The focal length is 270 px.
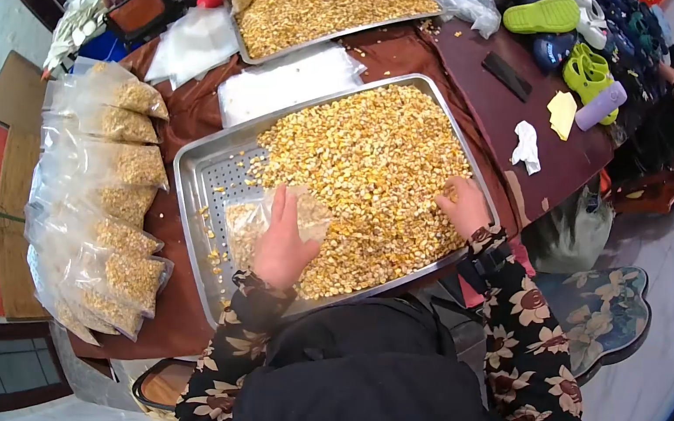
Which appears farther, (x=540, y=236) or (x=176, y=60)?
(x=540, y=236)

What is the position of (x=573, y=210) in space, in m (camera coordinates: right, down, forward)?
(1.001, 0.027, 0.810)

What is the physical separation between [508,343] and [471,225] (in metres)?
0.19

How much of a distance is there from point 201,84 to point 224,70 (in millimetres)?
72

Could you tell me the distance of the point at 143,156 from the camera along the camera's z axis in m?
0.48

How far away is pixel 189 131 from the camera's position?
552 millimetres

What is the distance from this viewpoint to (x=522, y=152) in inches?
20.49

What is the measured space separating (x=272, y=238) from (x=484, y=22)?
2.597 ft

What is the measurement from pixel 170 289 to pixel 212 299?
14.0 centimetres

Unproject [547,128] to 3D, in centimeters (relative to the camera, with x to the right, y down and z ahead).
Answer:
(59.5, -21.2, 55.8)

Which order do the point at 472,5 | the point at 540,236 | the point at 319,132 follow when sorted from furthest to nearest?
the point at 540,236
the point at 472,5
the point at 319,132

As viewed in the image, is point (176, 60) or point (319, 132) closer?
point (319, 132)

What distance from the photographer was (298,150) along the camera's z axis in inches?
19.73

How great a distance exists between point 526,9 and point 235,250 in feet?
3.60

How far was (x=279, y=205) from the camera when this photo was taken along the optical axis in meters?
0.36

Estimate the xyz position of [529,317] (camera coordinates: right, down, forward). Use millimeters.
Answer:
(257, 150, 273)

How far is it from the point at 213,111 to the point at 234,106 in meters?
0.07

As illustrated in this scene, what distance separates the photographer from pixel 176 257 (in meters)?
0.52

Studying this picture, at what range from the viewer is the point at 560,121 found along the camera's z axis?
554 millimetres

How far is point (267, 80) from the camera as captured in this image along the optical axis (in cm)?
55.2

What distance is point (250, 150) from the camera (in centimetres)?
54.1

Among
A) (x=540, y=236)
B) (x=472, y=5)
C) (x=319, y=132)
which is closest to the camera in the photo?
(x=319, y=132)

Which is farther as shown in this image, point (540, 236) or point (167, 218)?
point (540, 236)
